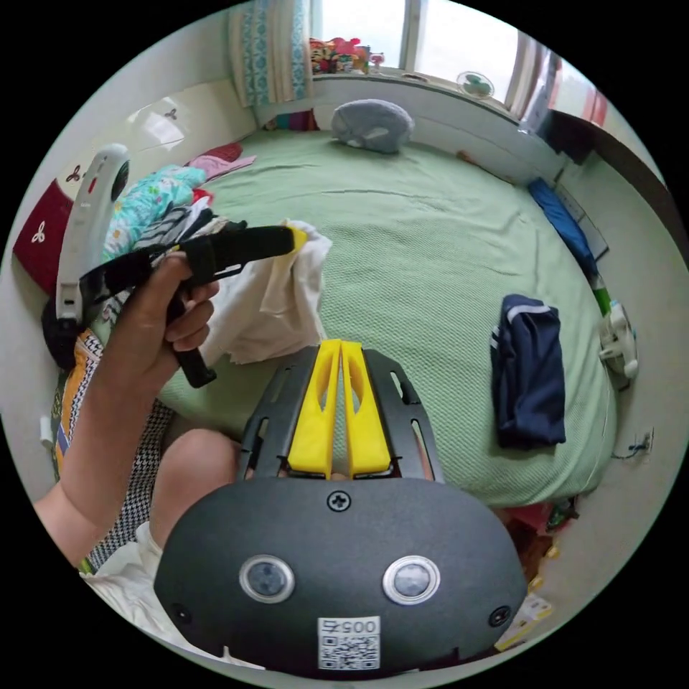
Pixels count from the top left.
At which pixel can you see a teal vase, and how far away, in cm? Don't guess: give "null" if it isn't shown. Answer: null
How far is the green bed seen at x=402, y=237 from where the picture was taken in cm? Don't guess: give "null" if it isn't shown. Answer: approximately 43.8 cm
